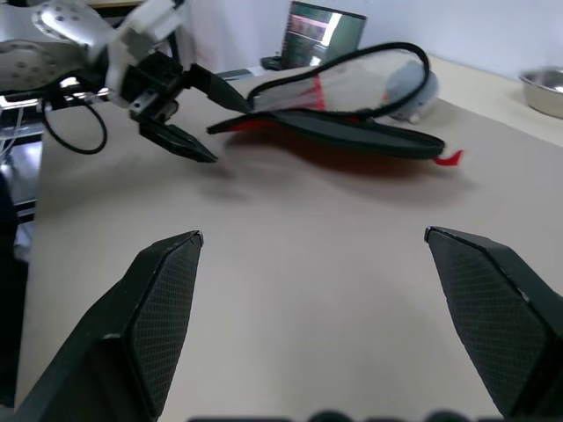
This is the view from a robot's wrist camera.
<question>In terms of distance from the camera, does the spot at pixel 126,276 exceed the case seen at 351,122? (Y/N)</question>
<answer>N.</answer>
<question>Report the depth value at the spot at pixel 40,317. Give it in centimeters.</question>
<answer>~24.0 cm.</answer>
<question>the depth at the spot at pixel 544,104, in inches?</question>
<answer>~19.8 in.</answer>
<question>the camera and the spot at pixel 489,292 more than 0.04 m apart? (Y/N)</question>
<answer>Y.</answer>
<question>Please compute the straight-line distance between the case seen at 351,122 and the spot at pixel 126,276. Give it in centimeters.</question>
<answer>~35.8 cm.</answer>
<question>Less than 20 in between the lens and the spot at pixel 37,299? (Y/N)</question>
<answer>Y.</answer>
